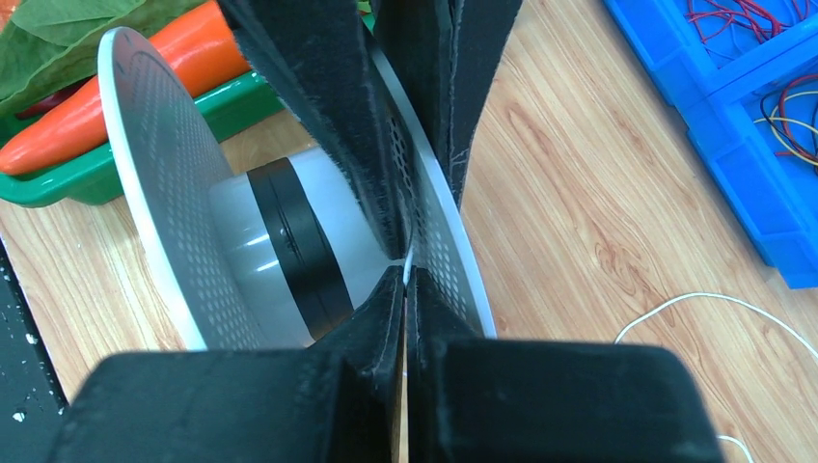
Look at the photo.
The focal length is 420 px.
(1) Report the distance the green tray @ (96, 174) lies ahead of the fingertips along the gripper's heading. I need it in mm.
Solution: 84 mm
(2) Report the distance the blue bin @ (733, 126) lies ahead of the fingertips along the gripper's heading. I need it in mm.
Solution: 161 mm
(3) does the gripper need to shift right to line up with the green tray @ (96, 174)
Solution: No
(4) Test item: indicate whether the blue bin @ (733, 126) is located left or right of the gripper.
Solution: Right
